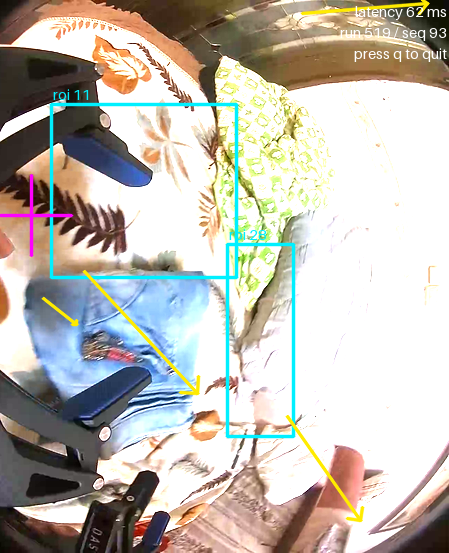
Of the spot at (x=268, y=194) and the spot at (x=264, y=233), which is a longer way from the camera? spot at (x=264, y=233)
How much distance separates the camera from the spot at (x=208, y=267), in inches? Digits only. 16.3
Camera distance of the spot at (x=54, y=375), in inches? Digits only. 4.9
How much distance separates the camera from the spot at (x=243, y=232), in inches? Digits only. 18.8
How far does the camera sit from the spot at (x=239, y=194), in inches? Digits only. 18.2
